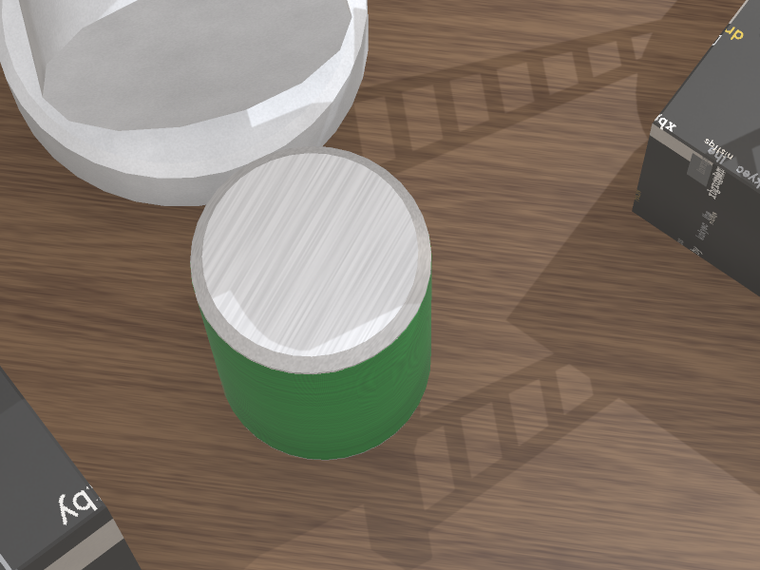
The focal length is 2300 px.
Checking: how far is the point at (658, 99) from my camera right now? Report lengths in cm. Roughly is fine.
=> 84 cm
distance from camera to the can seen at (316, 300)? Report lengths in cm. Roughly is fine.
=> 70 cm
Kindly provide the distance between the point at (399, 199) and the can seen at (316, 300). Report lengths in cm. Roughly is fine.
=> 4 cm
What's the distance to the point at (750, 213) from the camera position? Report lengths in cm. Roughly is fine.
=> 75 cm
